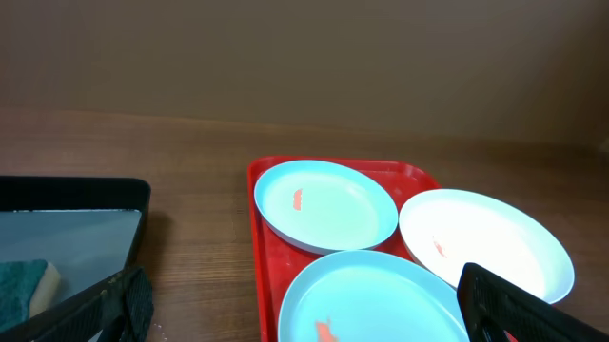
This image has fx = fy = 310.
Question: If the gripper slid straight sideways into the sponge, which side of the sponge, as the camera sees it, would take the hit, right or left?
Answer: right

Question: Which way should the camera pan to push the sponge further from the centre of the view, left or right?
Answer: right

